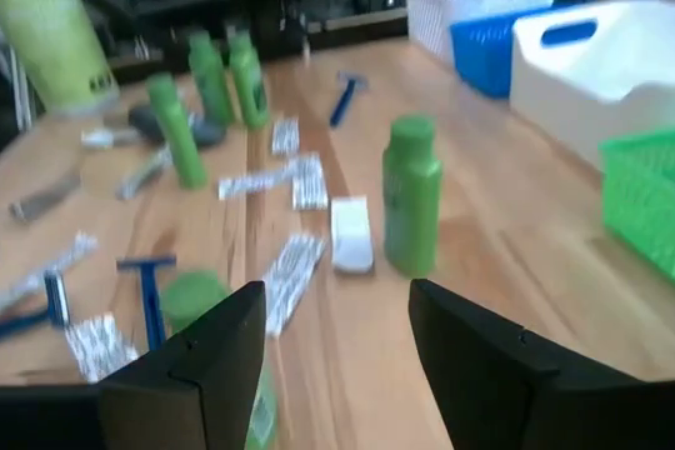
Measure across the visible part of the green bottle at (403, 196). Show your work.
True size ≈ 3.1 cm
Edge pixels: (384, 196), (439, 196)
Apparent size = 439 - 384 = 55 px
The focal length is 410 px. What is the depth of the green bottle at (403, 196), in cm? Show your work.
Distance = focal length · true size / apparent size = 410 · 3.1 / 55 = 23.1 cm
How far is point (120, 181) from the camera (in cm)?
41.8
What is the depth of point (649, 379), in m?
0.19
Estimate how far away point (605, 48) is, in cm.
41.0
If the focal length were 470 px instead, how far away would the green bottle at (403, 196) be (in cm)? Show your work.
Distance = focal length · true size / apparent size = 470 · 3.1 / 55 = 26.5 cm
